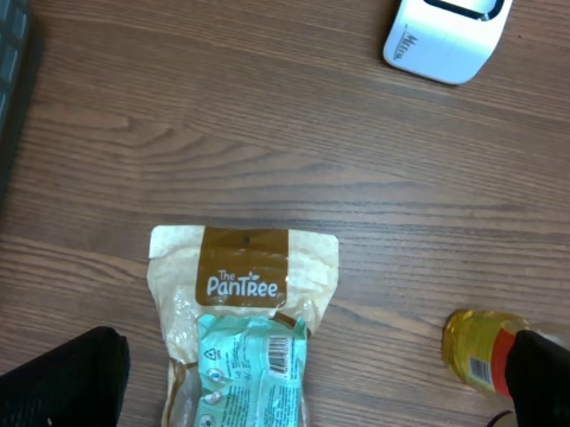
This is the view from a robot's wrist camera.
Q: From where the camera sits, does the barcode at (x=276, y=351) lie nearer than the spot at pixel (x=555, y=274)? True or false?
A: True.
Q: How much farther from the viewer is the spot at pixel (x=481, y=153) than the spot at pixel (x=156, y=281) in m? Roughly is fine.
A: 0.05 m more distance.
